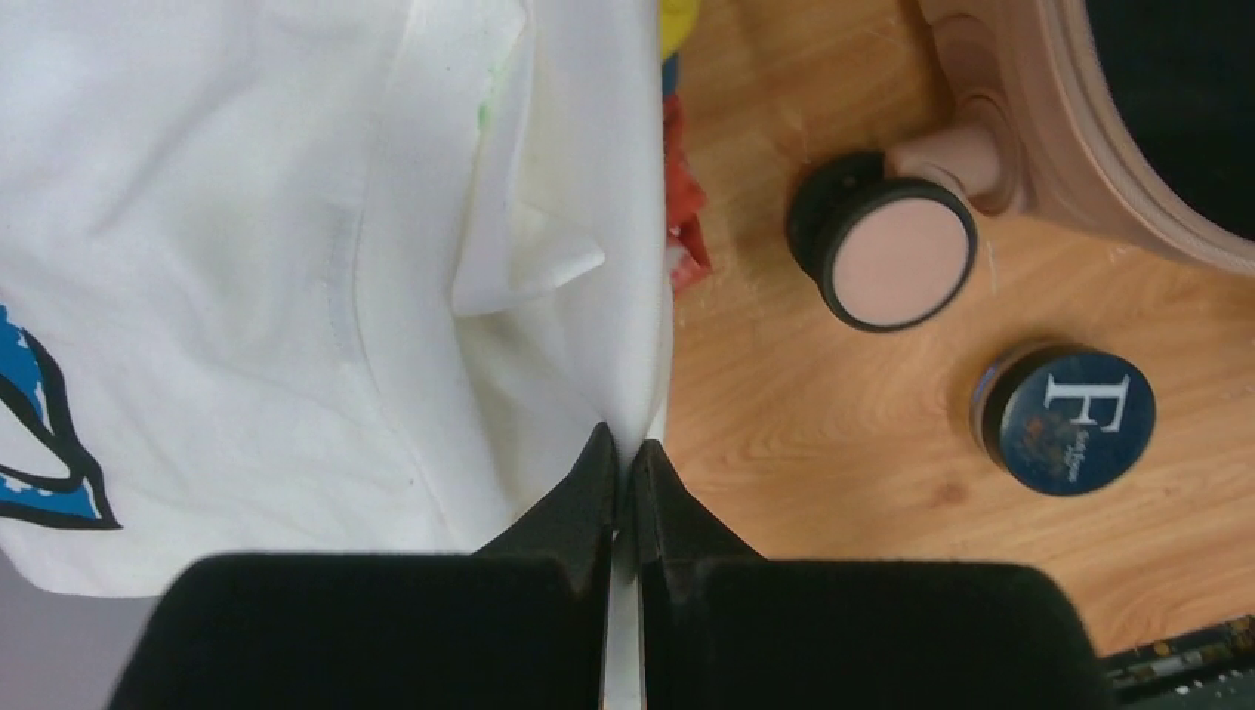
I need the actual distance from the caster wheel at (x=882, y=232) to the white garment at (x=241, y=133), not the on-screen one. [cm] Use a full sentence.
The real-world distance between the caster wheel at (x=882, y=232) and the white garment at (x=241, y=133) is approximately 23.0 cm.
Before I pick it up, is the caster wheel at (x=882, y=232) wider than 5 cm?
yep
